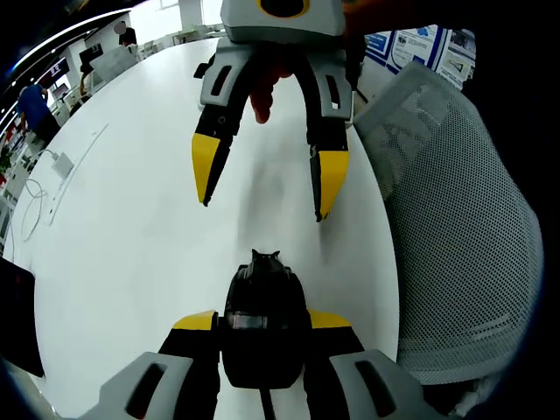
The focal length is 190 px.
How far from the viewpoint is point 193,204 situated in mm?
201

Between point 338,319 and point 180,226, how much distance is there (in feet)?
0.58

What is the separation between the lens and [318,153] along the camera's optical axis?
0.11 m

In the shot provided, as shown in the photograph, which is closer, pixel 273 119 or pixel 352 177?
pixel 352 177

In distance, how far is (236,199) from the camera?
20.6cm

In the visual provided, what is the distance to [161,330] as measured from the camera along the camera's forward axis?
0.14 meters

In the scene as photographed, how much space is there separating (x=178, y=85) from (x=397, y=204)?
57.9 cm

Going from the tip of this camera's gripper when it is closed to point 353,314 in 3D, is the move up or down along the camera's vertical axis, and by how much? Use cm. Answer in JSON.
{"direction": "down", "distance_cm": 3.4}

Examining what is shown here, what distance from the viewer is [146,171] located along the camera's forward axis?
0.729 ft

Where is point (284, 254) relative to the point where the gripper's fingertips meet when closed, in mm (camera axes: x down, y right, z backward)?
(-27, 11, -66)

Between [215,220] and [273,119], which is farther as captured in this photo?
[273,119]

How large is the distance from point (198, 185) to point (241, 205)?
0.275 feet

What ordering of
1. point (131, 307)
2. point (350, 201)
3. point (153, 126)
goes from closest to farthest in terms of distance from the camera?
point (131, 307)
point (350, 201)
point (153, 126)

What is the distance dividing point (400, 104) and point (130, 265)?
46.0cm

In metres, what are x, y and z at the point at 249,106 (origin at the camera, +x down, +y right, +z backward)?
(-0.215, -0.037, -0.298)

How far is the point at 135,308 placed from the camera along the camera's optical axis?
0.472ft

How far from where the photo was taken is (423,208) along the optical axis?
7.31 inches

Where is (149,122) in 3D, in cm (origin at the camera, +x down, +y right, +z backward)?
(-20.1, -24.5, -28.0)

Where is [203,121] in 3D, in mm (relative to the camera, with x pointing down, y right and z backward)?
(-68, -45, -108)

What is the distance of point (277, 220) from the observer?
19.7 centimetres

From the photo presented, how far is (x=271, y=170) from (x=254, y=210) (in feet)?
0.20

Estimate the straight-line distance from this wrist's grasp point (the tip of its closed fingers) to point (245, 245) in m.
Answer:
0.08

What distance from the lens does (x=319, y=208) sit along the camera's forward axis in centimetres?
12.4

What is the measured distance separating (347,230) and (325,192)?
99mm

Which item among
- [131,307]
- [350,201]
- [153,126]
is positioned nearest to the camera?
[131,307]

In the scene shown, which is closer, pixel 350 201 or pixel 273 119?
pixel 350 201

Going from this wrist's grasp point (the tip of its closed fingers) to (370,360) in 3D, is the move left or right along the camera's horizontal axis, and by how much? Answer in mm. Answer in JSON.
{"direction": "right", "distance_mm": 34}
